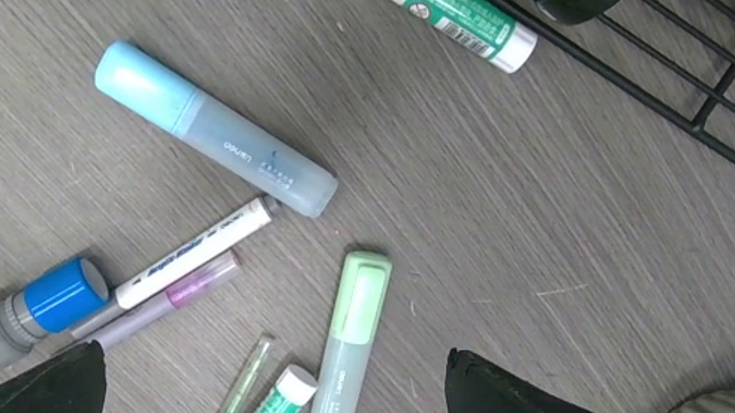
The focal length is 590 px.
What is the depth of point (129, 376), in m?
0.314
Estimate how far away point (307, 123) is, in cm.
27.7
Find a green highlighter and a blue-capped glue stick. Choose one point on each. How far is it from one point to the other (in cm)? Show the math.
Green highlighter: at (366, 271), depth ~ 28.6 cm
Blue-capped glue stick: at (3, 329), depth ~ 27.1 cm
Difference in the image plane ~ 17.2 cm
Depth difference = 28.6 - 27.1 = 1.5 cm
Distance = sqrt(difference in the image plane**2 + depth difference**2) = sqrt(17.2**2 + 1.5**2) = 17.3 cm
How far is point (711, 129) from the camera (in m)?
0.286
